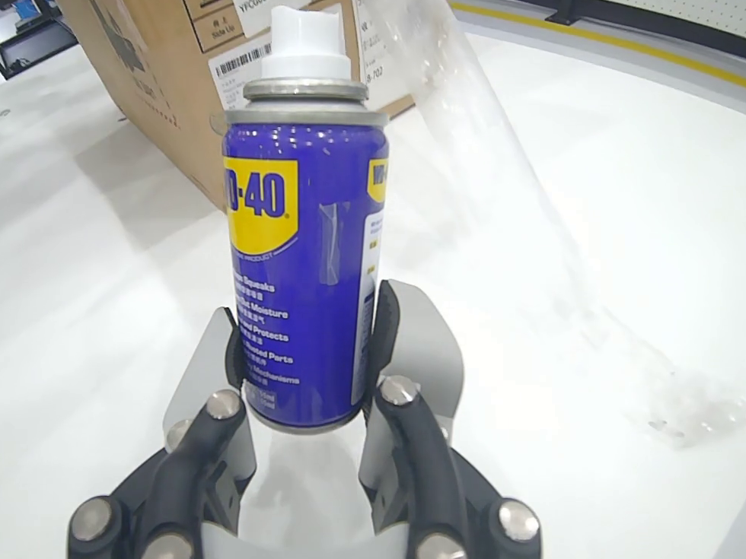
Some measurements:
**Question:** If a horizontal line swept down the image from its top edge, which would it touch first, the matt white plastic cap located at 307,39 or the spray can located at 304,151?
**Answer:** the matt white plastic cap

**Question:** A snug case is made for the spray can located at 304,151 and another for the matt white plastic cap located at 307,39. Which case should the gripper reach for to store the matt white plastic cap located at 307,39, the smaller box or the bigger box?
**Answer:** the smaller box

